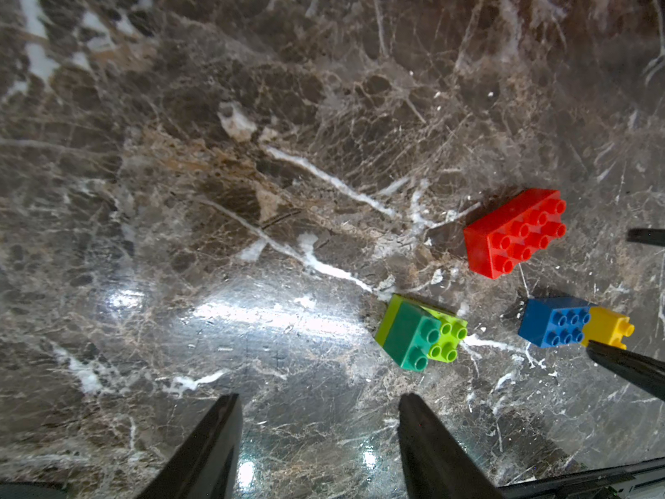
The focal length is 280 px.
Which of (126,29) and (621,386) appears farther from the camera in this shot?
(621,386)

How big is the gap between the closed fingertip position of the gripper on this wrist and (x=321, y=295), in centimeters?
7.1

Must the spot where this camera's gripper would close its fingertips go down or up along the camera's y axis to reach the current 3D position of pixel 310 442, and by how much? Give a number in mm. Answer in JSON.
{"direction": "down", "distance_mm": 71}

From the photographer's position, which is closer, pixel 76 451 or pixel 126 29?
pixel 126 29

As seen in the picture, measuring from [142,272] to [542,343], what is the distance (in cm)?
28.1

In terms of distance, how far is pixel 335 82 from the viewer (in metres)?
0.136

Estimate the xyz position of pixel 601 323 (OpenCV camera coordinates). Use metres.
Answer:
(0.216, 0.056, 0.236)

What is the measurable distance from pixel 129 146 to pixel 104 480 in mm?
159

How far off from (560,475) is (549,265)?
296 mm

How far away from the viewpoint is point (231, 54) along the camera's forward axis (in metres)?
0.116

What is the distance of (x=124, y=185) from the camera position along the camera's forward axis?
4.40 inches

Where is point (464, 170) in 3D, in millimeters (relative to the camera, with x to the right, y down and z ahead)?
(83, -47, 180)

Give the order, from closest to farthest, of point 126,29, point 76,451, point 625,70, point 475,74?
1. point 126,29
2. point 76,451
3. point 475,74
4. point 625,70

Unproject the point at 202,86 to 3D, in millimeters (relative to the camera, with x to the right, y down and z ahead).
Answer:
(-55, -64, 114)

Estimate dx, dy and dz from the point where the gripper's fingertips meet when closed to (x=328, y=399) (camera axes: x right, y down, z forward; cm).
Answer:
(0.2, 4.2, 8.8)

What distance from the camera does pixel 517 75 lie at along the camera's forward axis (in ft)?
0.585

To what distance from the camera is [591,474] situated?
39.2cm

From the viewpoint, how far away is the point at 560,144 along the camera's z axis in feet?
0.686

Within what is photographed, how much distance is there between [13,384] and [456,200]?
0.800 feet

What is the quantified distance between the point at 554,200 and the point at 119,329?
10.22 inches

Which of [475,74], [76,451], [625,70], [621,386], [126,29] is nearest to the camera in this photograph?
[126,29]

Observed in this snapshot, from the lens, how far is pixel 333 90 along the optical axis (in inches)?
5.36

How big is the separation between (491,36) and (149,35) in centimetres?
17.5

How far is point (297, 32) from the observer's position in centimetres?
12.4

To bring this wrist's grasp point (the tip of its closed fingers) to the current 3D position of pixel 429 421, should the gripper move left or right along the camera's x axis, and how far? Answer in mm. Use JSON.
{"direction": "right", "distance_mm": 32}

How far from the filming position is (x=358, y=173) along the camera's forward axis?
0.152 metres
